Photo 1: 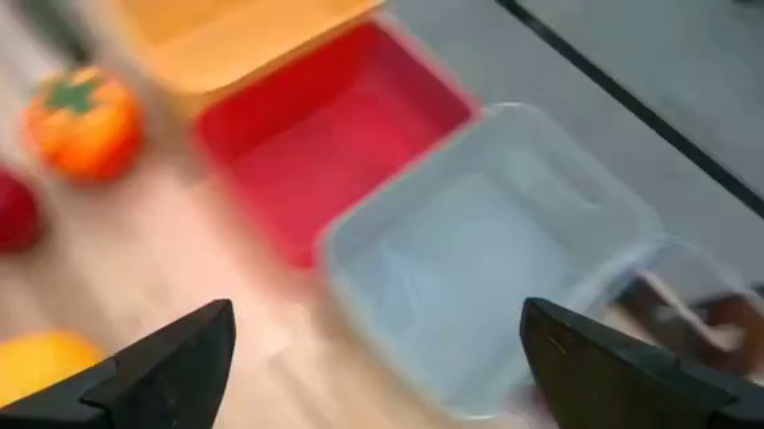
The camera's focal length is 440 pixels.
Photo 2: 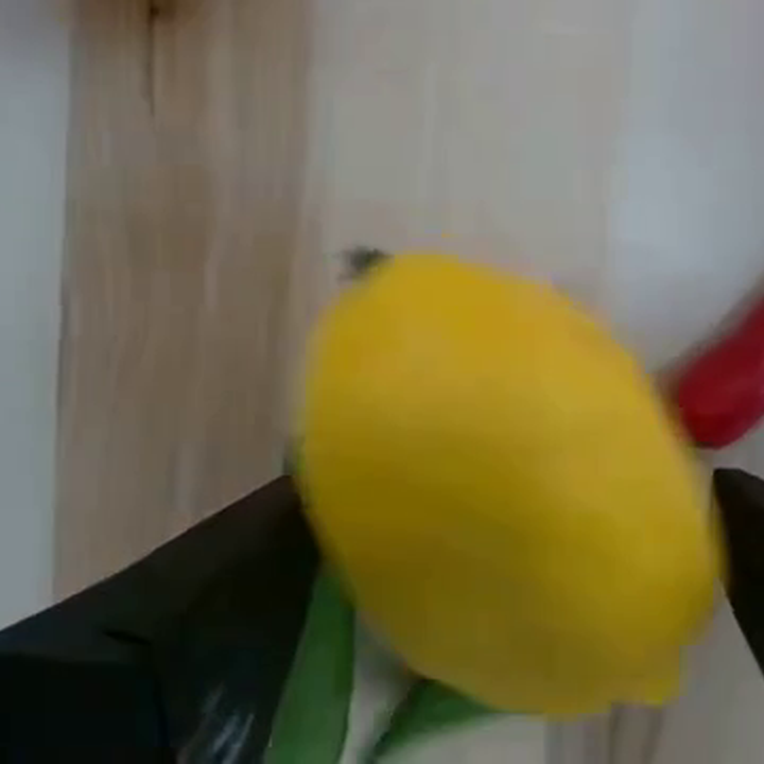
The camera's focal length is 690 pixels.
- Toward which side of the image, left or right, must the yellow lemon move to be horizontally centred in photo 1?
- Right.
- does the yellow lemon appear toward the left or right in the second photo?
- Right.
